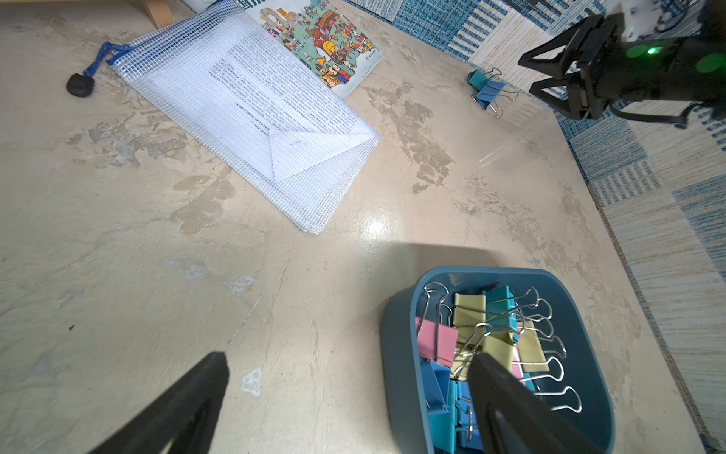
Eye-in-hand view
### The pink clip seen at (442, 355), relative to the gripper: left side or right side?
right

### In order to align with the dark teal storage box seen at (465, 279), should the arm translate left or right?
right

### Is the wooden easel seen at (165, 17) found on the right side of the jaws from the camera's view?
no

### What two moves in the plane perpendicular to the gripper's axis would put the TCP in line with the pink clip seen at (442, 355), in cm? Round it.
right 8 cm, then down 11 cm

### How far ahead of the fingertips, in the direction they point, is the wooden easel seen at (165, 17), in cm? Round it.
approx. 25 cm

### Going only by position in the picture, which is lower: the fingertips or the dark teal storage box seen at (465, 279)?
the fingertips

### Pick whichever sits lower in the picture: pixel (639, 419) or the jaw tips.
pixel (639, 419)

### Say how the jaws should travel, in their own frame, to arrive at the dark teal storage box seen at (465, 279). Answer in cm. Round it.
right 11 cm, then down 7 cm, then forward 14 cm

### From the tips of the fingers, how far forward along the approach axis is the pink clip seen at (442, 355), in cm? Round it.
approx. 9 cm

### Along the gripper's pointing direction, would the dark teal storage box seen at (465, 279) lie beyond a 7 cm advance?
yes

